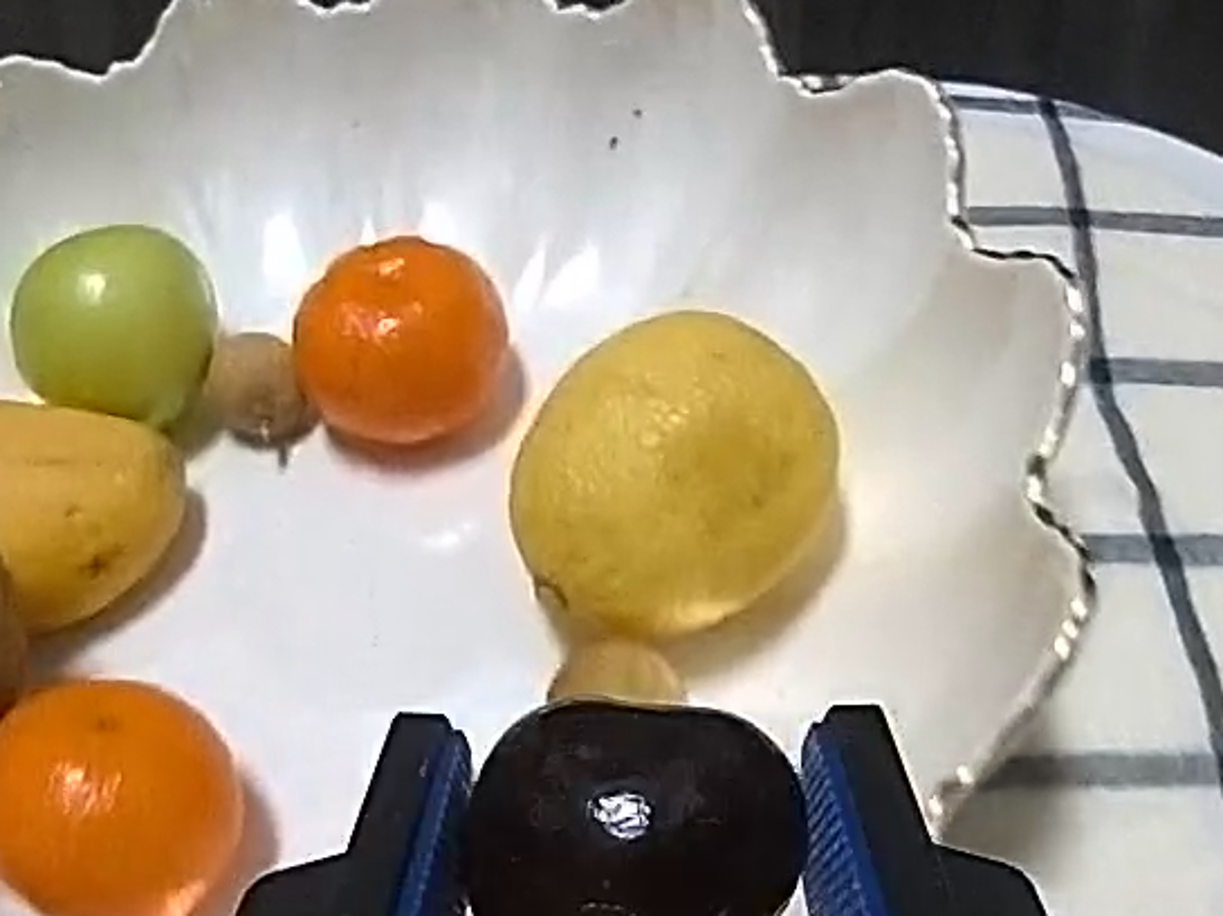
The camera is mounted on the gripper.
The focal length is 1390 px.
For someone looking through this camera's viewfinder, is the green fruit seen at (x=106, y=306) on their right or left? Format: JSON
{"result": "left"}
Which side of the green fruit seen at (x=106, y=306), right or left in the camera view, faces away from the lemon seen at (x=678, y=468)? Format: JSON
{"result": "left"}
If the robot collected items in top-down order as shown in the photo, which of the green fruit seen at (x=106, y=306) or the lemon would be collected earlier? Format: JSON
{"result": "the green fruit"}
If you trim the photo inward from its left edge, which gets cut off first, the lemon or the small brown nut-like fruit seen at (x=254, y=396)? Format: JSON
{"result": "the small brown nut-like fruit"}
